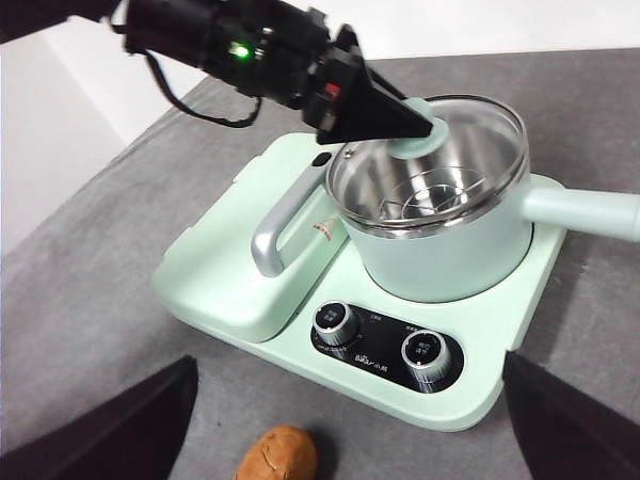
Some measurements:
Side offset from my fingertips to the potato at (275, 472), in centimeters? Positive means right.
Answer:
-5.5
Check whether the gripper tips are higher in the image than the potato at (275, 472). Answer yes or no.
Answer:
Yes.
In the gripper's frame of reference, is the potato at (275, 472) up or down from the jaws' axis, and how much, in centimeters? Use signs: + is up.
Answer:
-20.2
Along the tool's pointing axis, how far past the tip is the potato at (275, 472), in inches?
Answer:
6.5
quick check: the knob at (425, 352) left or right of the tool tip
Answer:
right
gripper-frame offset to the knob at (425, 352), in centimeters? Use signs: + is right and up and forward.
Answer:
(5.3, -11.9, 19.3)
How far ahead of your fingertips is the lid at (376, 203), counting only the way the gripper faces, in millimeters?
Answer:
282
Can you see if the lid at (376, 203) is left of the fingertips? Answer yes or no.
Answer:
No.
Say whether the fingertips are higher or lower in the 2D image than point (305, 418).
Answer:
Higher.
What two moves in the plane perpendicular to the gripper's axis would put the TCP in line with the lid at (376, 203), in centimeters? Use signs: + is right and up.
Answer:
(2.1, -3.2)
